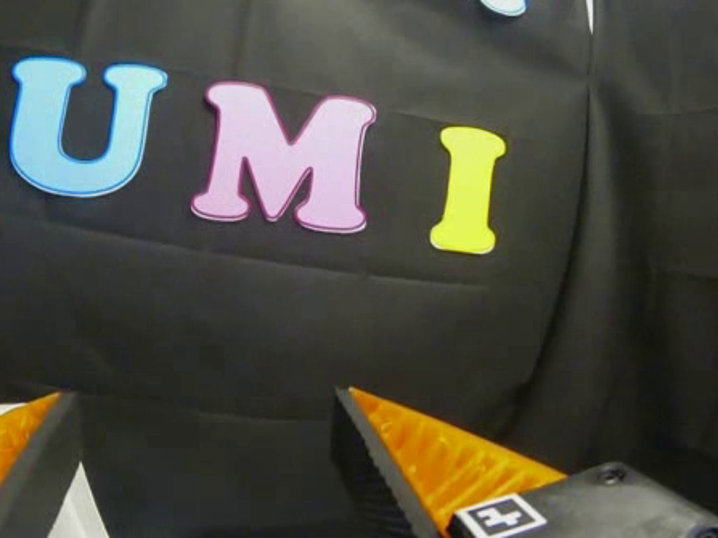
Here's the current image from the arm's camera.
> Which is the more faraway one, the spot at <524, 145> or the black cloth wall at <232, 297>?
The spot at <524, 145>.
> Which is the more faraway one, the spot at <270, 419> or the spot at <518, 69>?
The spot at <518, 69>.
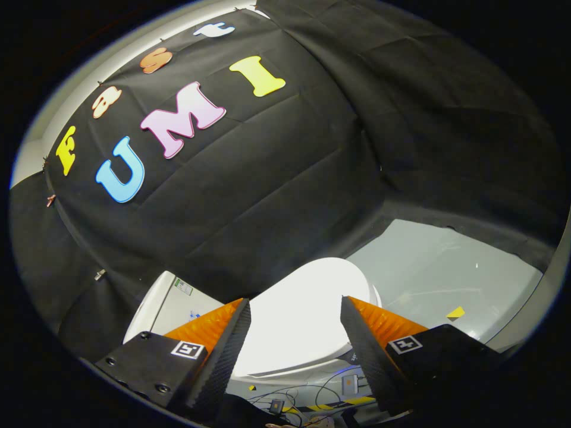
> Which is the more faraway one, the spot at <272, 150> or the spot at <260, 260>?
The spot at <260, 260>.
> Which is the more faraway one, the spot at <209, 218> or the white tank at <162, 306>?
The spot at <209, 218>.
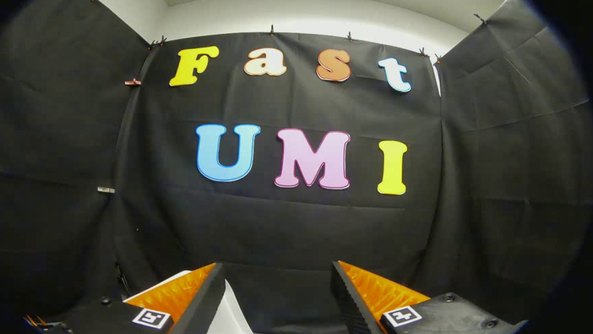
> Which is the more faraway one, the spot at <197, 98> or the spot at <238, 249>?
The spot at <197, 98>.
> Which is the more faraway one, the spot at <332, 198> or the spot at <275, 15>?
The spot at <275, 15>.
